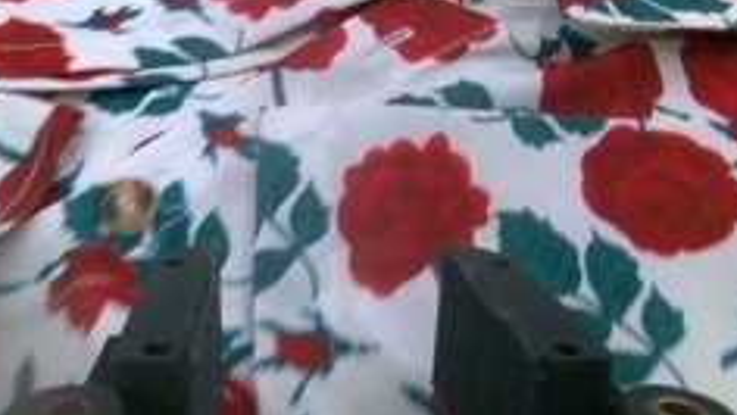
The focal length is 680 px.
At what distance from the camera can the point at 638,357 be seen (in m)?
0.130

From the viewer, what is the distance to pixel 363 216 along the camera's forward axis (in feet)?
0.440

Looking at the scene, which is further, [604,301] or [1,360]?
[604,301]

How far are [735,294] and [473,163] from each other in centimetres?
5.4

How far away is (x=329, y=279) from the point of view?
0.125m

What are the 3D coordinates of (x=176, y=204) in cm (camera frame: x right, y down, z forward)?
(-3.9, -0.1, 13.5)

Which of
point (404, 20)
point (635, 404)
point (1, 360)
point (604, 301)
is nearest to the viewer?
point (635, 404)

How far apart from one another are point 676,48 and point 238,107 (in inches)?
4.07

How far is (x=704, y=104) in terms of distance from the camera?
0.554 feet

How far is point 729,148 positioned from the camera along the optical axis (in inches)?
6.09

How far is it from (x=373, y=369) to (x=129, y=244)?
0.175 ft

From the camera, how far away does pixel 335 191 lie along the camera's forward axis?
137mm

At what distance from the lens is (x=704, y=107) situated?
169mm

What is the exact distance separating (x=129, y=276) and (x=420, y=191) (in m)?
0.059

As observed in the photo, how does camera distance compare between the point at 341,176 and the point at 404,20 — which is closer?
the point at 341,176

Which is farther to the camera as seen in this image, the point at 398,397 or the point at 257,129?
the point at 257,129

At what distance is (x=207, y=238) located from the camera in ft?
0.436

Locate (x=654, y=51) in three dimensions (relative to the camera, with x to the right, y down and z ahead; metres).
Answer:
(0.065, -0.036, 0.171)

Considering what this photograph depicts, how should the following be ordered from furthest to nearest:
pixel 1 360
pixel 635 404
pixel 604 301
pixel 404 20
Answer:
1. pixel 404 20
2. pixel 604 301
3. pixel 1 360
4. pixel 635 404

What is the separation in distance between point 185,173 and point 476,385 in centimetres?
7.9

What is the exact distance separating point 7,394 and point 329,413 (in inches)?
2.24

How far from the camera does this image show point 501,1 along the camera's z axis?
180 millimetres

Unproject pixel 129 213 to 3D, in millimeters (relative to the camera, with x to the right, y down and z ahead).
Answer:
(-48, 1, 131)
